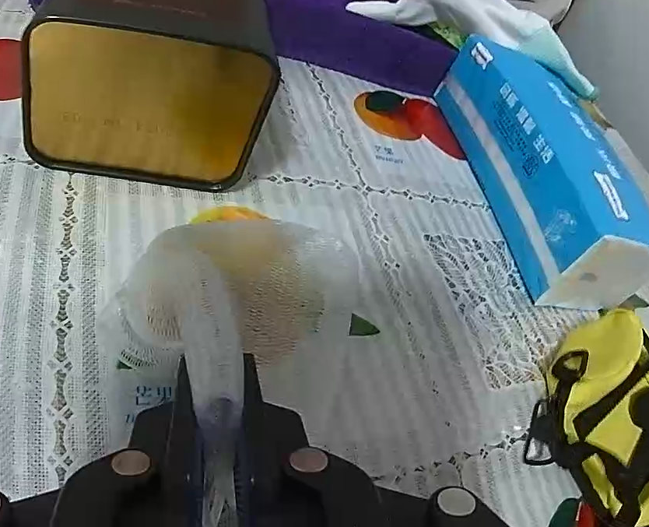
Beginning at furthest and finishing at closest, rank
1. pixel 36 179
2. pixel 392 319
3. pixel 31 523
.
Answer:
1. pixel 392 319
2. pixel 36 179
3. pixel 31 523

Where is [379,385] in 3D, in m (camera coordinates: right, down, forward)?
(0.019, 0.040, 0.156)

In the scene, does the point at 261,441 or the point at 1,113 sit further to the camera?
the point at 1,113

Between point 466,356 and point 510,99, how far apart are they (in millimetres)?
141

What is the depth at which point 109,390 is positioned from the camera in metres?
0.115

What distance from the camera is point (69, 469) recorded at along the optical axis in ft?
0.324

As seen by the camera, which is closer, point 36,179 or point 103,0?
point 103,0

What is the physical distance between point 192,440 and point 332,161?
0.158 metres

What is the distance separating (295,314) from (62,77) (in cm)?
10.6

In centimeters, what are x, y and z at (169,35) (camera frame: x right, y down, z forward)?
(-4.2, -6.6, 12.0)

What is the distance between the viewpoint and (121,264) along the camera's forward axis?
141 millimetres

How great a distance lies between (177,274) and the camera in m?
0.139

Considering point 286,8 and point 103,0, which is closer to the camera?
point 103,0

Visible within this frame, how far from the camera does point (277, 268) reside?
6.28 inches

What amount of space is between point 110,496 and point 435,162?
0.235 meters

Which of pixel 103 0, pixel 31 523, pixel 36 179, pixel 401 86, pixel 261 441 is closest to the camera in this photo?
pixel 31 523

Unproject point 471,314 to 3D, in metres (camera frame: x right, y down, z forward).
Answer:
(0.063, 0.021, 0.196)

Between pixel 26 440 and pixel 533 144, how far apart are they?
243 mm

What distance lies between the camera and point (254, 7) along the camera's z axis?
14.9cm

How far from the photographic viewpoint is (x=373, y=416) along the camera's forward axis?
0.484 ft

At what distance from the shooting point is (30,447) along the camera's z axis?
0.318ft

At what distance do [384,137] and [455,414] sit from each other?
0.149m

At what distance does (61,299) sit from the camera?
0.407 feet
